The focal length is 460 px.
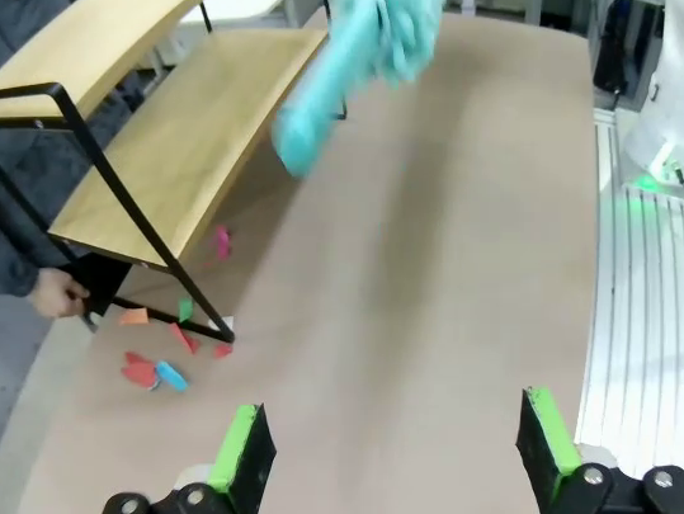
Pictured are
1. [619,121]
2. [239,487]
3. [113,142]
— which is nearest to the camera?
[239,487]

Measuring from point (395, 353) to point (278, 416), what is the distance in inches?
5.62

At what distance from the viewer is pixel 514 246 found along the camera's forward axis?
54.2cm

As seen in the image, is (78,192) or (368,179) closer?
(78,192)

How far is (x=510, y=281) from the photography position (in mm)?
516

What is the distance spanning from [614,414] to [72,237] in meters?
0.710

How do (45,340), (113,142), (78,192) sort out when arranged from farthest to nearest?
(45,340), (113,142), (78,192)

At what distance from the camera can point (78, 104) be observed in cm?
25.2

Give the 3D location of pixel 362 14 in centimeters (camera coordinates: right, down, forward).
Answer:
(1.0, -13.8, 23.8)

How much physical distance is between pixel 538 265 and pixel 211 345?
1.321 ft

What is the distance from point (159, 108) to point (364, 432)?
1.505 ft

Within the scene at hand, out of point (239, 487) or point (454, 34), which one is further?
point (454, 34)

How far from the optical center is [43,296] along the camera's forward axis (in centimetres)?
63.7

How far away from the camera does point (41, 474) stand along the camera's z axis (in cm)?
44.9

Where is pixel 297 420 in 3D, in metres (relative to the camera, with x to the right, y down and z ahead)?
(-0.047, 0.171, 0.460)

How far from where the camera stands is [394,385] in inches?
18.42

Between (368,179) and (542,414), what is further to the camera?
(368,179)

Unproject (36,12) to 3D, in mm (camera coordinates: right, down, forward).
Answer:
(-431, -344, 478)

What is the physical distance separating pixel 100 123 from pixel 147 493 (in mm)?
553

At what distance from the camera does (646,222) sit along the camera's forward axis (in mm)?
696

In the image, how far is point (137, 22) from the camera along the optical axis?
1.004 ft

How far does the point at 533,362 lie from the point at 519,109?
0.429 meters

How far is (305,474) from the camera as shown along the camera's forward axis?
0.427 m
